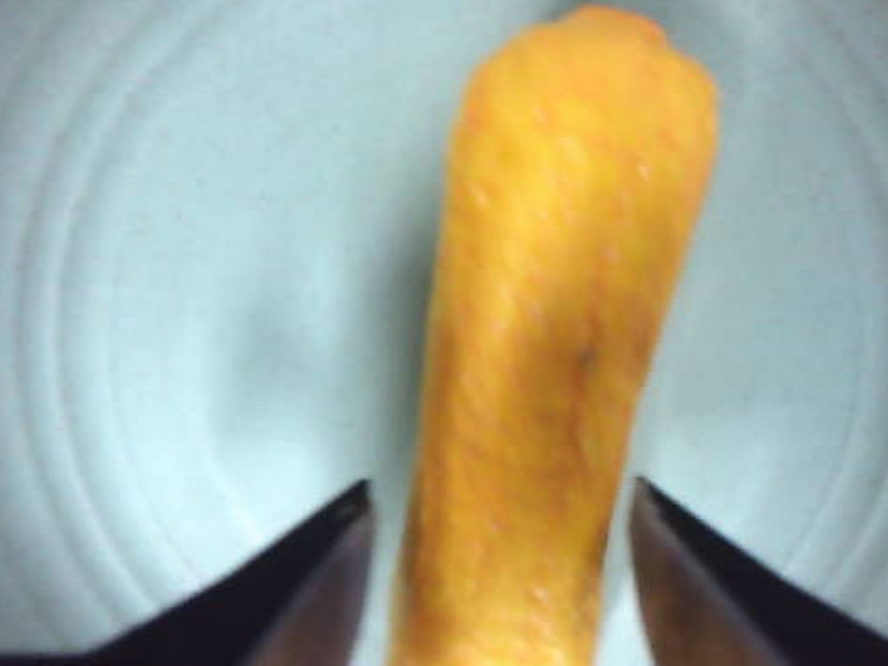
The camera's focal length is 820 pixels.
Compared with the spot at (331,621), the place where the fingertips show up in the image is higher.
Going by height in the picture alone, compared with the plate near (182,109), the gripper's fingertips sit lower.
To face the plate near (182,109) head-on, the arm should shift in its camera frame up.
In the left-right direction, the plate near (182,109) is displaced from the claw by 56 mm to the left.
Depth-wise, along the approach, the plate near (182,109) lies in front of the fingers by 34 mm.
